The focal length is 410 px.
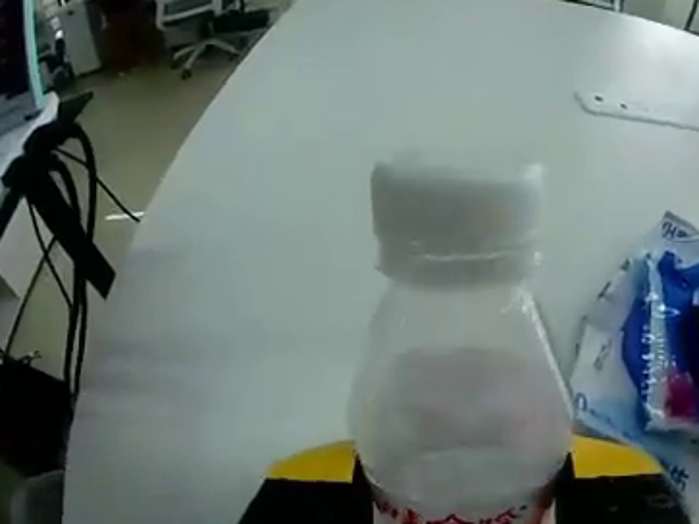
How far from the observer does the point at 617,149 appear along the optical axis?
336mm

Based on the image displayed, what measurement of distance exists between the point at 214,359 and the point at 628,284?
0.27 meters

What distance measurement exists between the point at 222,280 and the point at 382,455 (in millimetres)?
221

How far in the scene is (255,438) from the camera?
20.5cm

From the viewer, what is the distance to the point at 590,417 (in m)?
0.16

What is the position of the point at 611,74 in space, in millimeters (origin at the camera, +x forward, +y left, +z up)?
(456, -362, 283)

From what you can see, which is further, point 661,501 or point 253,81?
point 253,81

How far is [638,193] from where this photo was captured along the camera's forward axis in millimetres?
291

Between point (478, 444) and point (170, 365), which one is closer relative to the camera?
point (478, 444)

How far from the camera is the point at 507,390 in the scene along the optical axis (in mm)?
70

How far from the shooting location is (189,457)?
0.20 metres

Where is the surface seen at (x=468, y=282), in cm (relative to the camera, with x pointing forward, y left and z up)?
(6.5, -2.0, -0.3)

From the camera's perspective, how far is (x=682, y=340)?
6.75 inches

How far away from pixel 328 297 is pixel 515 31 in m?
0.57

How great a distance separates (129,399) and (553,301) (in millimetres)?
284

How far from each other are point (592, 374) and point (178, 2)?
2841 mm

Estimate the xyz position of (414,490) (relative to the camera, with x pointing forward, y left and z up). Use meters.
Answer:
(0.079, -0.012, -0.050)

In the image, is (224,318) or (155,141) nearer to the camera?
(224,318)

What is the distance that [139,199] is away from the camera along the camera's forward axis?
1618 millimetres

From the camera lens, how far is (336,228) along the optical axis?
0.30m

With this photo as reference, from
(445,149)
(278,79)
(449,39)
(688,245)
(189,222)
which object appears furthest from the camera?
(449,39)

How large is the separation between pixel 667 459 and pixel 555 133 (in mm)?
320

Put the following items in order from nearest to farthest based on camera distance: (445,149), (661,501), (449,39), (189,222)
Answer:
(661,501), (189,222), (445,149), (449,39)
